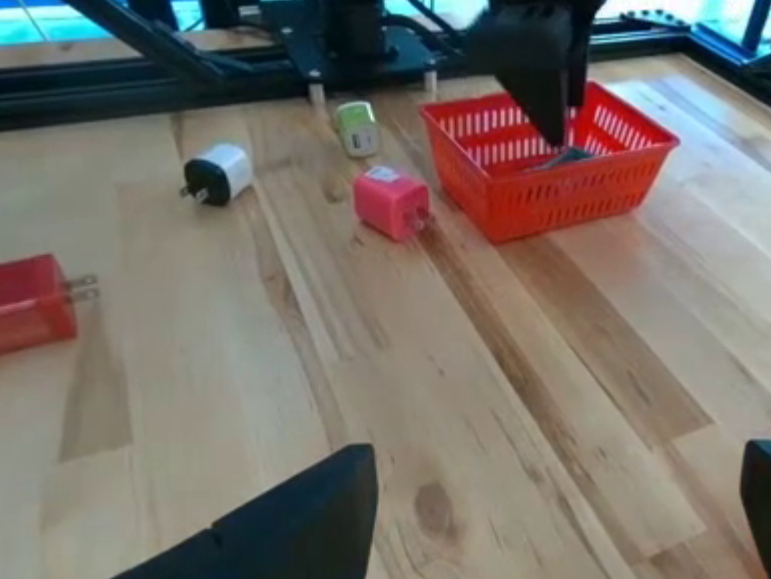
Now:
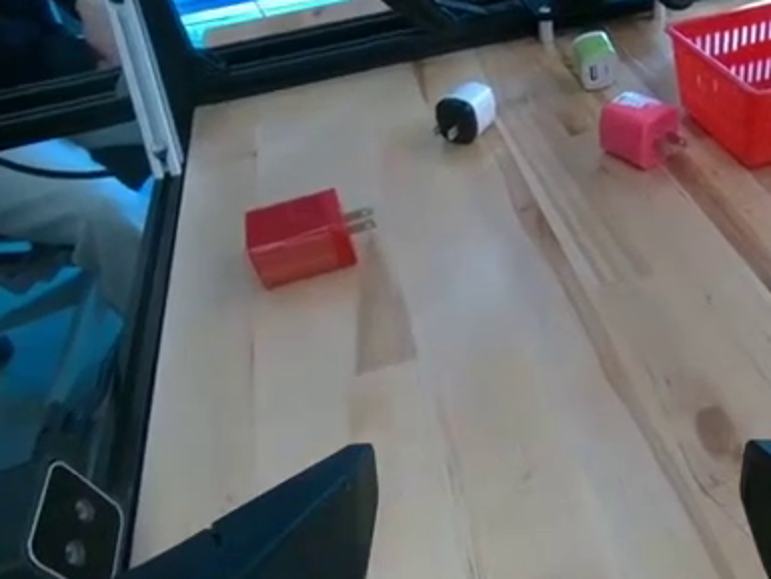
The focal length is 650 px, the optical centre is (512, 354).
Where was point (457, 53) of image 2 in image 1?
[222, 107]
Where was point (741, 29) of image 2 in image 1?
[491, 113]
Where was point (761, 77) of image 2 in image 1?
[510, 158]
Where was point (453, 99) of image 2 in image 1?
[203, 160]
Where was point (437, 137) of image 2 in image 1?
[186, 197]
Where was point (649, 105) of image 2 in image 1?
[400, 180]
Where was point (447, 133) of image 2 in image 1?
[196, 194]
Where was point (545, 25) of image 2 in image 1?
[315, 87]
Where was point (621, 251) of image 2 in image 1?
[364, 324]
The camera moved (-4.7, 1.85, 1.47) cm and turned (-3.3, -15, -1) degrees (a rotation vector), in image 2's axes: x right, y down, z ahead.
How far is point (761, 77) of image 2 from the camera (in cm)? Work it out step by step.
In image 1: (510, 158)
Lens distortion: small
Corrected for the turn = (510, 158) rotated by (3.3, 15, 1) degrees = (690, 110)
Shift in x = 690 - 761 = -71 px
Pixels from centre = 690 - 512 = 178 px
Depth = (focal length · move right - pixels from centre · move ahead) / shift = (650 · (-4.7) - 178 · 1.47) / (-71) = (-3055 - 261.66) / (-71) = -3316.66 / (-71) = 46.7 cm
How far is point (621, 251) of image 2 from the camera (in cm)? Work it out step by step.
In image 1: (364, 324)
Lens distortion: small
Corrected for the turn = (364, 324) rotated by (3.3, 15, 1) degrees = (537, 286)
Shift in x = 537 - 621 = -84 px
Pixels from centre = 537 - 512 = 25 px
Depth = (focal length · move right - pixels from centre · move ahead) / shift = (650 · (-4.7) - 25 · 1.47) / (-84) = (-3055 - 36.75) / (-84) = -3091.75 / (-84) = 36.8 cm
